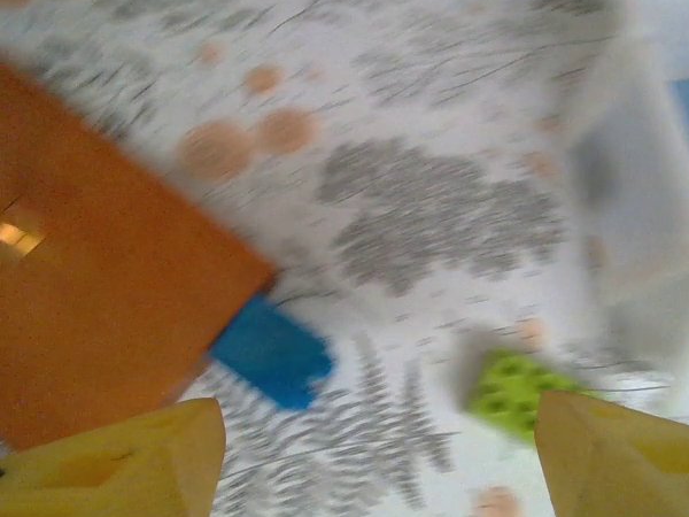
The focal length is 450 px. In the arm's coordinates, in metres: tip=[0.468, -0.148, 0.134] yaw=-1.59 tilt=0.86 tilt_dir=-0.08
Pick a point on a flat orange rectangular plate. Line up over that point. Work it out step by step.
Flat orange rectangular plate: at (103, 264)
Going straight down, the gripper lands at: (360, 432)
Gap right in the image ≈ -0.116 m
Gap up in the image ≈ 0.070 m
Image right, in the arm's axes = (cos(yaw), sin(yaw)) = (cos(-1.59), sin(-1.59)) = (-0.019, -1.000)
Image up, in the arm's axes = (-sin(yaw), cos(yaw)) = (1.000, -0.019)
Move = gap right × image right + gap up × image up = -0.116 × (-0.019, -1.000) + 0.070 × (1.000, -0.019) = (0.072, 0.115) m
Target = tip + move = (0.468, -0.148) + (0.072, 0.115) = (0.540, -0.033) m
Distance to move = √(0.072² + 0.115²) = 0.136 m
Already lined up (within 0.02 m)? 0.136 ≥ 0.02, so no
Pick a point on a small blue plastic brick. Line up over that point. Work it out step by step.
Small blue plastic brick: at (270, 354)
Going straight down, the gripper lands at: (360, 432)
Gap right in the image ≈ -0.037 m
Gap up in the image ≈ 0.028 m
Image right, in the arm's axes = (cos(yaw), sin(yaw)) = (cos(-1.59), sin(-1.59)) = (-0.019, -1.000)
Image up, in the arm's axes = (-sin(yaw), cos(yaw)) = (1.000, -0.019)
Move = gap right × image right + gap up × image up = -0.037 × (-0.019, -1.000) + 0.028 × (1.000, -0.019) = (0.029, 0.036) m
Target = tip + move = (0.468, -0.148) + (0.029, 0.036) = (0.497, -0.112) m
Distance to move = √(0.029² + 0.036²) = 0.046 m
Already lined up (within 0.02 m)? 0.046 ≥ 0.02, so no
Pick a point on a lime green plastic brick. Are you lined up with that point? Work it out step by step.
Lime green plastic brick: at (517, 393)
Going straight down, the gripper lands at: (360, 432)
Gap right in the image ≈ 0.065 m
Gap up in the image ≈ 0.013 m
Image right, in the arm's axes = (cos(yaw), sin(yaw)) = (cos(-1.59), sin(-1.59)) = (-0.019, -1.000)
Image up, in the arm's axes = (-sin(yaw), cos(yaw)) = (1.000, -0.019)
Move = gap right × image right + gap up × image up = 0.065 × (-0.019, -1.000) + 0.013 × (1.000, -0.019) = (0.012, -0.065) m
Target = tip + move = (0.468, -0.148) + (0.012, -0.065) = (0.480, -0.213) m
Distance to move = √(0.012² + (-0.065)²) = 0.066 m
Lined up (within 0.02 m)? 0.066 ≥ 0.02, so no
